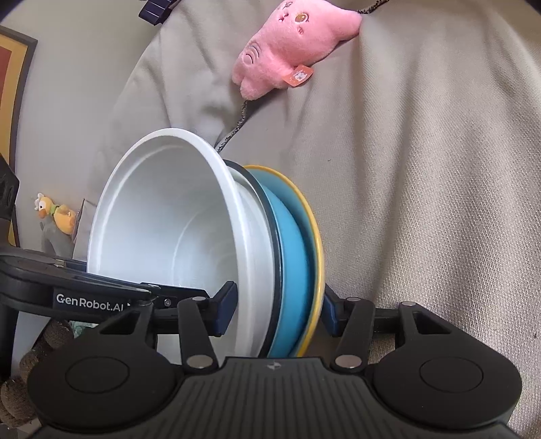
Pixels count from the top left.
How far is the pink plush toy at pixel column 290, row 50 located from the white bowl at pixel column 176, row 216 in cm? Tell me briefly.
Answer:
Somewhere around 31.7 centimeters.
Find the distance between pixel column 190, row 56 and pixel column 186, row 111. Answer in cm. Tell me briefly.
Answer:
Best guess: 11.9 centimeters.
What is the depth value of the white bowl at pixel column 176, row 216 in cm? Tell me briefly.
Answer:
Approximately 15.1 centimeters.
